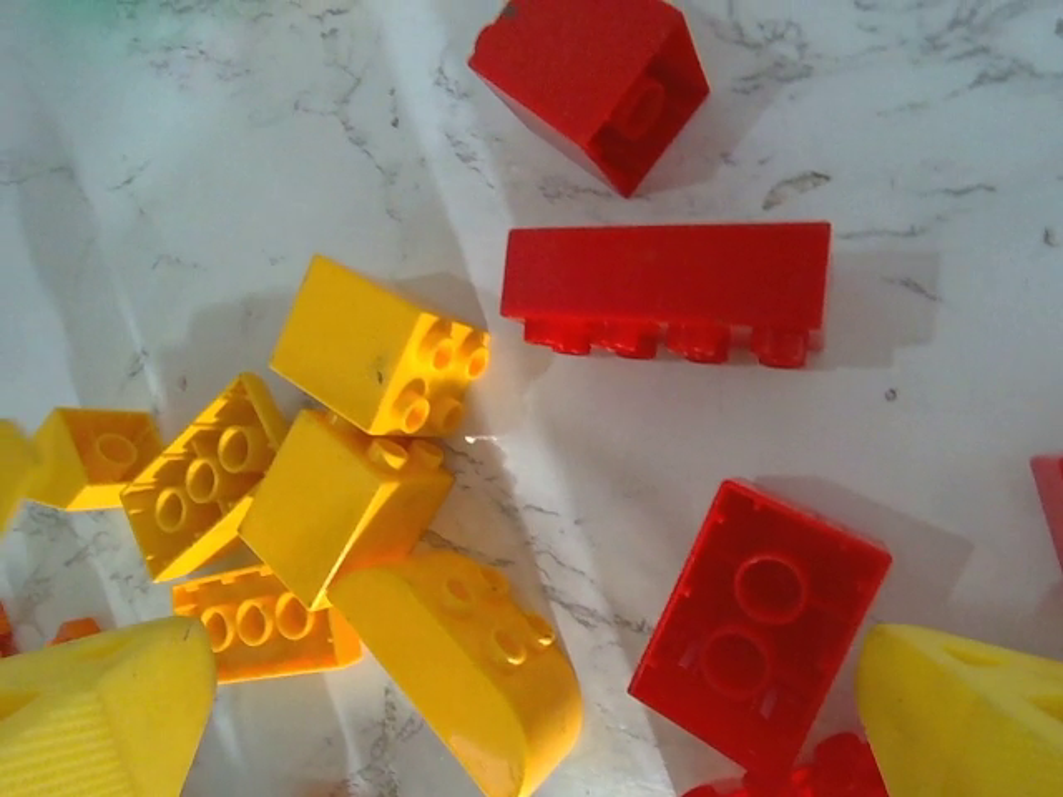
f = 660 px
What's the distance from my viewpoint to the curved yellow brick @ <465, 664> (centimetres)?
13.8
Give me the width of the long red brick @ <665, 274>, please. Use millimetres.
23
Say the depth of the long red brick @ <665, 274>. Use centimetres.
12.5
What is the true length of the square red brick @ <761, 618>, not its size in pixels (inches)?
1.9
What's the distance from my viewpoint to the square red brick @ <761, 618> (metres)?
0.122
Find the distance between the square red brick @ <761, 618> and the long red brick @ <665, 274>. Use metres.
0.067
